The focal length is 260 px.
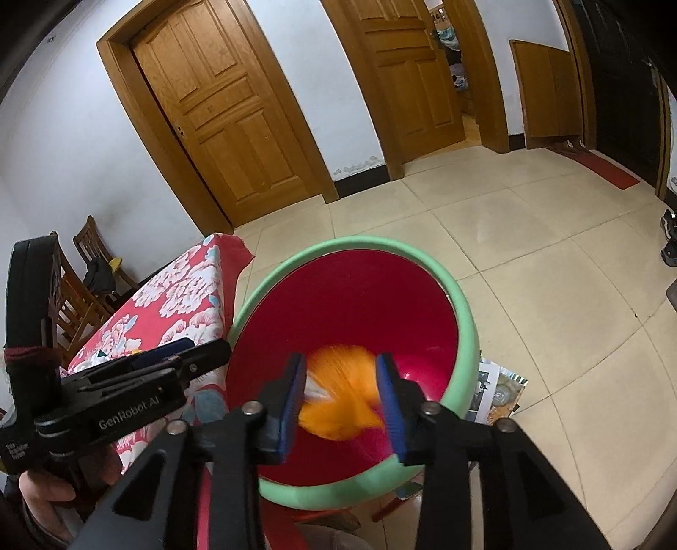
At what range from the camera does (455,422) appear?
71 mm

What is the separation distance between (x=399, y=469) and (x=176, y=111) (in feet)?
6.95

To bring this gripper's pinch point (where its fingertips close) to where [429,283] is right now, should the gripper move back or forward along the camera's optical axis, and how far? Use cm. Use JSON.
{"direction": "forward", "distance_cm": 8.4}

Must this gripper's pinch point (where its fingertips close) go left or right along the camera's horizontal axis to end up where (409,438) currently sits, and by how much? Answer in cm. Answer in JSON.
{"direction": "right", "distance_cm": 2.1}

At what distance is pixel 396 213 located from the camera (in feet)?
4.17

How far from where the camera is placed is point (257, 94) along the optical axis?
48.42 inches

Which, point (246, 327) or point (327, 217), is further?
point (327, 217)

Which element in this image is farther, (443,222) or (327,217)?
(327,217)

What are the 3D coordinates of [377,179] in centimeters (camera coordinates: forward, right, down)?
(153.3, 24.1, -73.4)

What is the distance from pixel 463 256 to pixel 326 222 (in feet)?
2.69

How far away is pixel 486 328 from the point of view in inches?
26.94

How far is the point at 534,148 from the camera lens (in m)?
1.34

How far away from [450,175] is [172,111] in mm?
1950

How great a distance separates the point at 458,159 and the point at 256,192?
57.91 inches

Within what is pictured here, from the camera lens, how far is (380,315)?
319 mm

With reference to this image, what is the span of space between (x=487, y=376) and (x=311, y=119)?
4.865 ft

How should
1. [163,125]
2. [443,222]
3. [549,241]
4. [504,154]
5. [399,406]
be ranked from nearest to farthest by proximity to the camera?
[399,406], [549,241], [443,222], [163,125], [504,154]

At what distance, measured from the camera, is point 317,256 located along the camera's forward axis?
281 mm

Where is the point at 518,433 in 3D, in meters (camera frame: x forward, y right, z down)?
(0.060, 0.058, 0.045)

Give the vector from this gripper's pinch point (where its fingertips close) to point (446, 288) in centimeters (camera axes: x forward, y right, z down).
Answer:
(5.2, 7.8, -4.1)

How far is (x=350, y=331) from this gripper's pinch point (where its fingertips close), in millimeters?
213

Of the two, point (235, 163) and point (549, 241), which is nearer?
point (549, 241)

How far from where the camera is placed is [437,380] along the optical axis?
13.54 inches

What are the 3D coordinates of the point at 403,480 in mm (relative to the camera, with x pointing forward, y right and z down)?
(109, 34, 99)

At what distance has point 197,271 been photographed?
1.060 ft

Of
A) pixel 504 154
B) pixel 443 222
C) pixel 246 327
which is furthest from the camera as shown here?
pixel 504 154

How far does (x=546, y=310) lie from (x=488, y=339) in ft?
0.77
